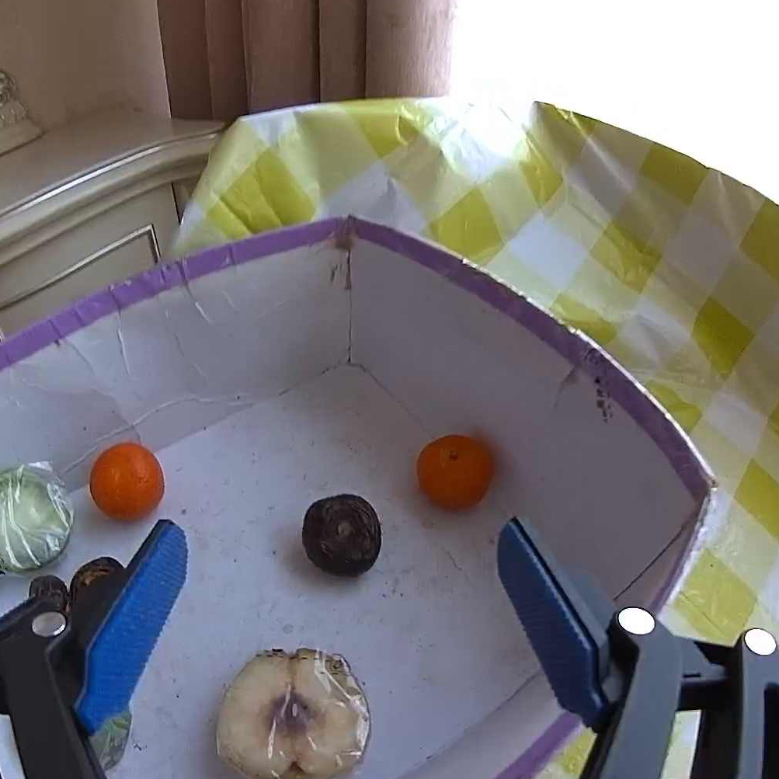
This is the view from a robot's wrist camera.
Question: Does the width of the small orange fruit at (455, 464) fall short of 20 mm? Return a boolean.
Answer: false

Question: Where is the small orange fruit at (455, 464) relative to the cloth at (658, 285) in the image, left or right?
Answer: left

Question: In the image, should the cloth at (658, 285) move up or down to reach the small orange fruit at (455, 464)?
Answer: down

